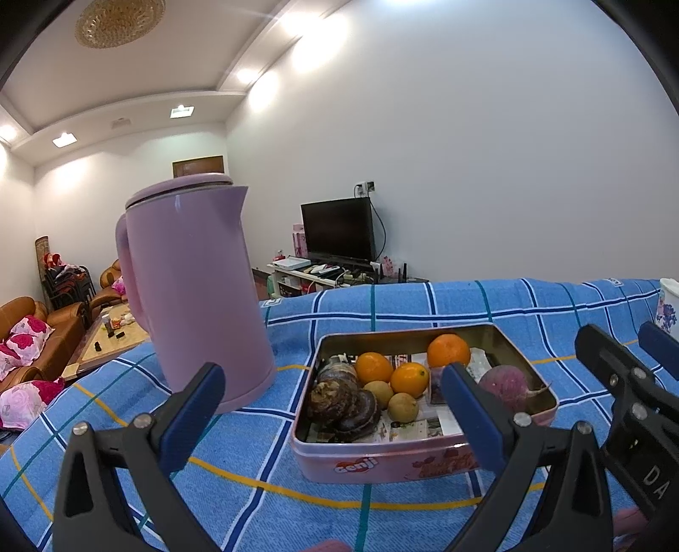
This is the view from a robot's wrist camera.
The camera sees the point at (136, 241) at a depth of 18 cm.
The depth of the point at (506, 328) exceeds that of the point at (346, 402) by 9 cm.
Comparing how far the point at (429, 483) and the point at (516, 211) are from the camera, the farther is the point at (516, 211).
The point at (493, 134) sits 98 cm from the camera.
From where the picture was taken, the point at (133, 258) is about 19 cm away.
